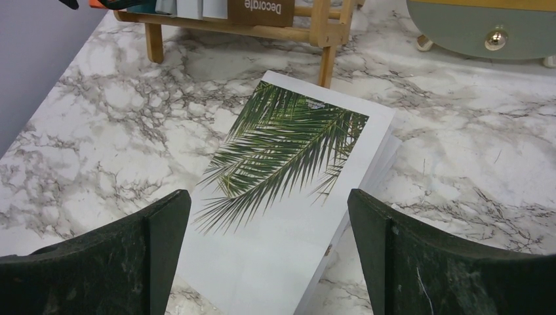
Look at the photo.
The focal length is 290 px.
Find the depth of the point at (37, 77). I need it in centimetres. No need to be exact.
62
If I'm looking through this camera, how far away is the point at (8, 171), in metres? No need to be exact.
0.55
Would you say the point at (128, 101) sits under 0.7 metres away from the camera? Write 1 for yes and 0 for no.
1
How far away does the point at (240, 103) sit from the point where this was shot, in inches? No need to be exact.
18
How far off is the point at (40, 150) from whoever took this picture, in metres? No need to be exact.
0.55
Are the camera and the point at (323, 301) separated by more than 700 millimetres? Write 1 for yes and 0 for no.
0
